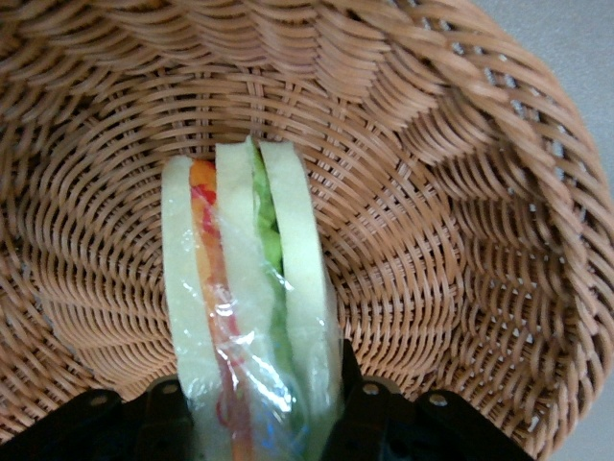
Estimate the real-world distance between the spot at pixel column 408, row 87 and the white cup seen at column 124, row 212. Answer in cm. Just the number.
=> white cup not found
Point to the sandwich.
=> column 247, row 288
